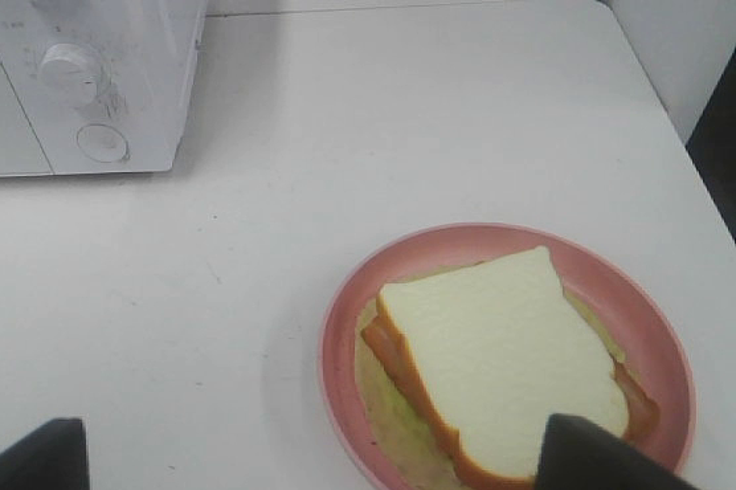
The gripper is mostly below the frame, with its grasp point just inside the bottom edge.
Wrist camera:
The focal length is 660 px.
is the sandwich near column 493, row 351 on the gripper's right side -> yes
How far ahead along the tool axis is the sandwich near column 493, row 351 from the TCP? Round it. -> approx. 22 centimetres
